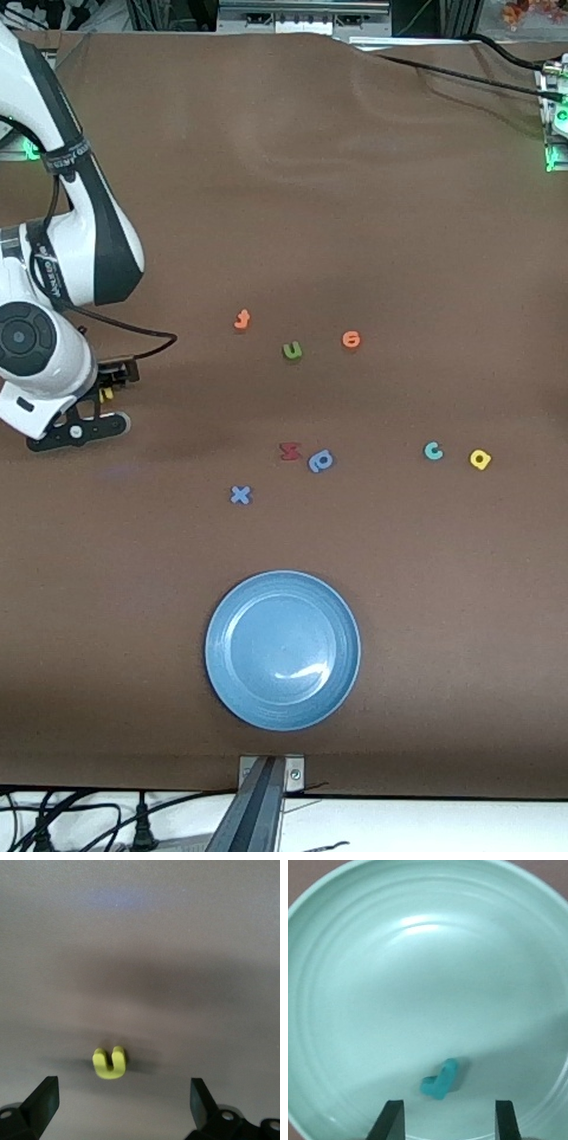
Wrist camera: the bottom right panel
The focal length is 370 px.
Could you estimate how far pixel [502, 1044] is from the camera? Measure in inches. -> I'd estimate 8.4 inches.
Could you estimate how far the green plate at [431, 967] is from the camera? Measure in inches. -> I'd estimate 8.2 inches.
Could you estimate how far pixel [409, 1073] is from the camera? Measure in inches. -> I'd estimate 9.0 inches.
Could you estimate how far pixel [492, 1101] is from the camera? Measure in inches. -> I'd estimate 8.7 inches.
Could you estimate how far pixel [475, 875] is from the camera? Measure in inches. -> I'd estimate 7.2 inches.
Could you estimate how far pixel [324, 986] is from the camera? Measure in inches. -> I'd estimate 8.7 inches.
